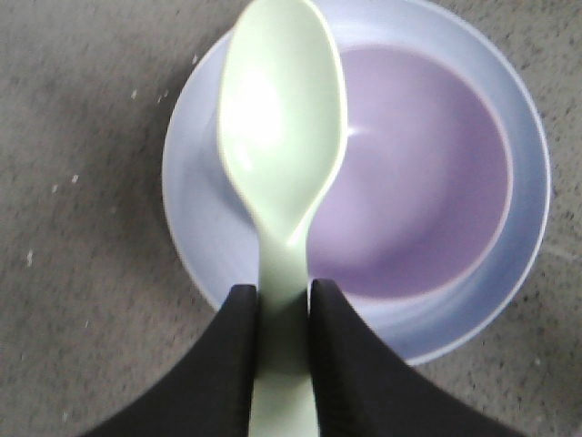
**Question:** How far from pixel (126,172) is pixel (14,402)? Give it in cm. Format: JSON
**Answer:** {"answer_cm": 15.3}

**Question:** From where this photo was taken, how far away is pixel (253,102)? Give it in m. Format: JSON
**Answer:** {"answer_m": 0.141}

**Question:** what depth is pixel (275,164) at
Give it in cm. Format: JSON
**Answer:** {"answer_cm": 13.4}

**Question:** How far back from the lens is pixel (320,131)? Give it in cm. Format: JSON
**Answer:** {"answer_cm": 13.8}

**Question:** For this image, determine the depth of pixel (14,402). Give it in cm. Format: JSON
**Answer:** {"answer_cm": 26.9}

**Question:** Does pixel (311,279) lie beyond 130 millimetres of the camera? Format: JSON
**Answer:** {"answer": true}

